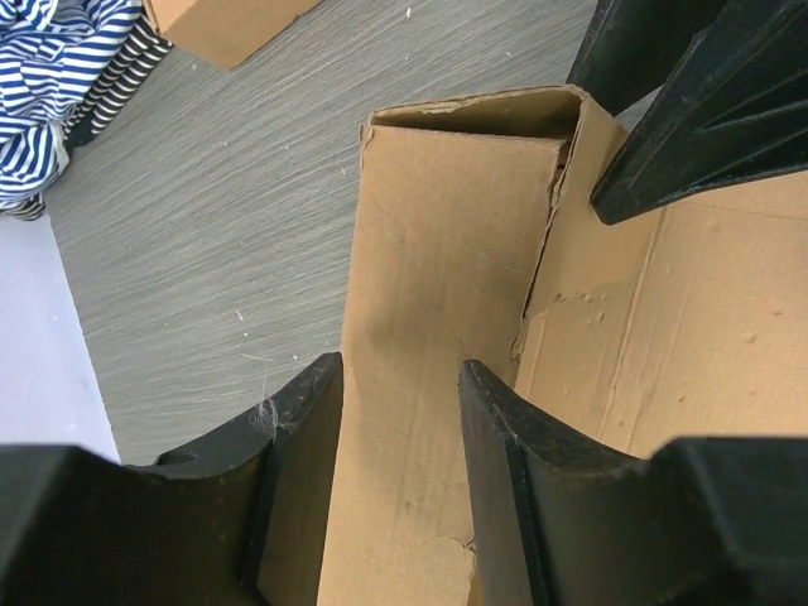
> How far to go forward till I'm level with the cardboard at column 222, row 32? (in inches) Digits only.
11.6
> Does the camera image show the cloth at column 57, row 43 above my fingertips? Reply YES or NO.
YES.
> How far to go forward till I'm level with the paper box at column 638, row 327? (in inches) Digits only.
3.6
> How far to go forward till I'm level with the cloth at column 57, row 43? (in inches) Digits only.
13.2
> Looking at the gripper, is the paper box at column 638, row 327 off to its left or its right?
right
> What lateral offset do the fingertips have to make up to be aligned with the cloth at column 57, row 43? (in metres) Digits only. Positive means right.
-0.282
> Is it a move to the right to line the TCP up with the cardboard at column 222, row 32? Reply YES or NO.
NO.
